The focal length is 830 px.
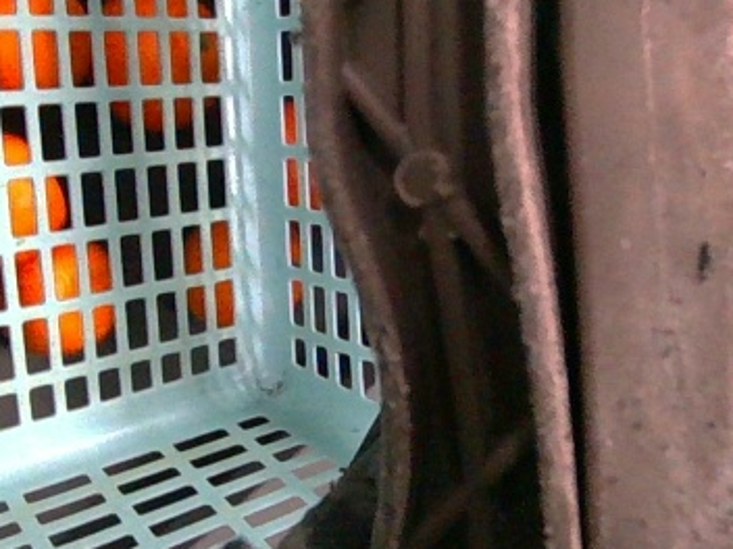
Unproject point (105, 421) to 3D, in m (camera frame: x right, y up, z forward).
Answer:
(-0.108, -0.061, 0.358)

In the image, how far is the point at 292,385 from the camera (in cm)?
38.1

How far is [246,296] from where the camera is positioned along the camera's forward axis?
0.383 meters

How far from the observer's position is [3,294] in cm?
32.4

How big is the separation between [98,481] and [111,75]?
0.161 metres

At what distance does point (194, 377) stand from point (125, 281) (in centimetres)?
5.5

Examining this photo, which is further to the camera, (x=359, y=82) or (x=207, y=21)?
(x=207, y=21)

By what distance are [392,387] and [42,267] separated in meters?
0.281

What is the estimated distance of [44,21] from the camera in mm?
313

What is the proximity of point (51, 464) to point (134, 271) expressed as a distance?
8.3 centimetres

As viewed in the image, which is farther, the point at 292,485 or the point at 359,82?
the point at 292,485

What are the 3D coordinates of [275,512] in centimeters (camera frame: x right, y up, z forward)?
(-3.3, -8.8, 31.7)

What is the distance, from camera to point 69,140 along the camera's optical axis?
326mm

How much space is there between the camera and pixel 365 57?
0.079 metres

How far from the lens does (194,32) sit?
34.7 cm

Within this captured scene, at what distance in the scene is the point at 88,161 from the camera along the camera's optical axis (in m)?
0.332

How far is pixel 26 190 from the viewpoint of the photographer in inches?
12.61

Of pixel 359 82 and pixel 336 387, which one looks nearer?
pixel 359 82

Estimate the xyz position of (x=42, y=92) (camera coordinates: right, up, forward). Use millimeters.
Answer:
(-122, 69, 317)

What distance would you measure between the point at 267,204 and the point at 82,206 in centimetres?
7.8

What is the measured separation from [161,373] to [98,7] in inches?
6.08
